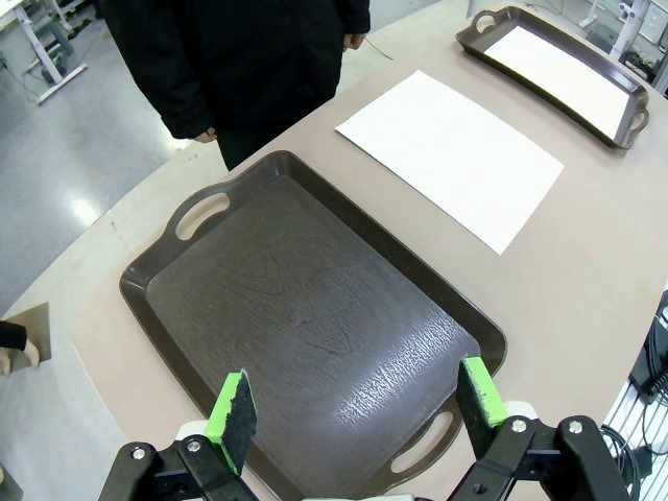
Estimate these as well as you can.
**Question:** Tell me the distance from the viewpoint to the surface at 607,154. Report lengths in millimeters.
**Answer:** Its depth is about 501 millimeters.

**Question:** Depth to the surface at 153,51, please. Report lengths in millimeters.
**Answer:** Roughly 442 millimeters from the viewpoint.

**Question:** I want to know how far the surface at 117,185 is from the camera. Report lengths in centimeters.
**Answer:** Estimated at 162 centimeters.

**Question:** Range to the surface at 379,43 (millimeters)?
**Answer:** Roughly 1895 millimeters.

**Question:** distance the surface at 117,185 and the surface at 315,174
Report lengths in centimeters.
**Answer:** Looks like 162 centimeters.

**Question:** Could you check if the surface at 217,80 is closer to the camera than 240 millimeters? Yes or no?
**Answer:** No

